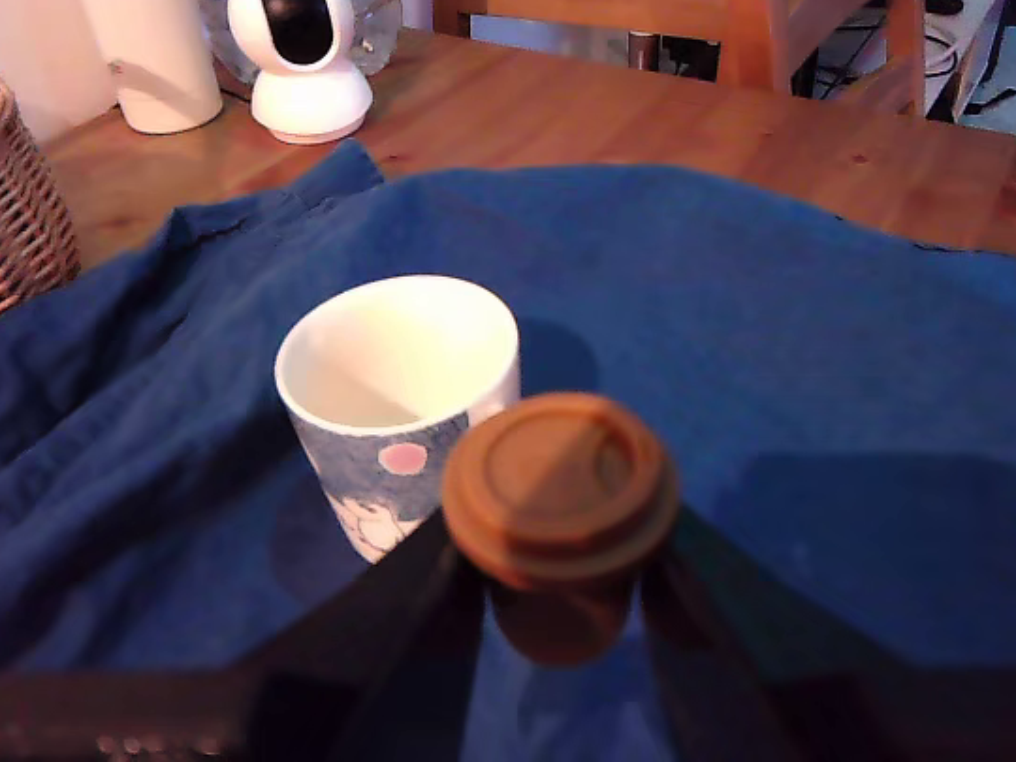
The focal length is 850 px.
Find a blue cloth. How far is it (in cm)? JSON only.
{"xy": [819, 349], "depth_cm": 36.6}
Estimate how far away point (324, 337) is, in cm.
30.4
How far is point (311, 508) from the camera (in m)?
0.33
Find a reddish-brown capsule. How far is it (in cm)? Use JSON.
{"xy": [561, 499], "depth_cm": 10.2}
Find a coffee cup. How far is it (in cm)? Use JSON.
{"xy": [399, 401], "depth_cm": 32.3}
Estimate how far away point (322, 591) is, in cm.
30.3
